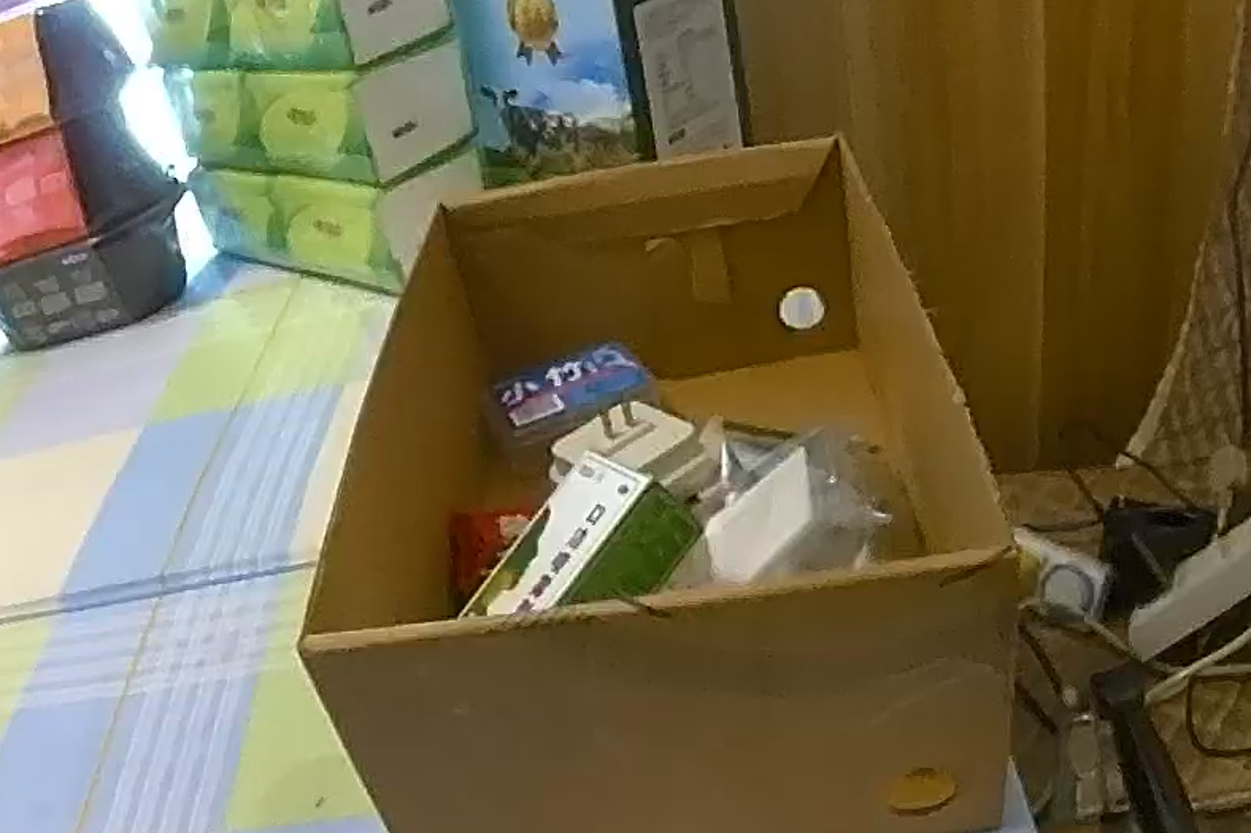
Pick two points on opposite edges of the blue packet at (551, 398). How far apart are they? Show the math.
True span ≈ 7.9 cm
Edge pixels: (502, 416), (644, 366)
Span in pixels = √((644 − 502)² + (416 − 366)²) = 151 px
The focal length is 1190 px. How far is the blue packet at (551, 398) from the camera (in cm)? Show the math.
Distance from the camera = focal length × true span ÷ span in pixels = 1190 × 7.9 ÷ 151 = 62.3 cm
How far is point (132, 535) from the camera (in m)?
0.644
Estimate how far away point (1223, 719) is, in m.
0.814
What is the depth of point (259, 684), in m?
0.533
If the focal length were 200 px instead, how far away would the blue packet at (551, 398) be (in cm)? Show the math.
Distance from the camera = focal length × true span ÷ span in pixels = 200 × 7.9 ÷ 151 = 10.5 cm
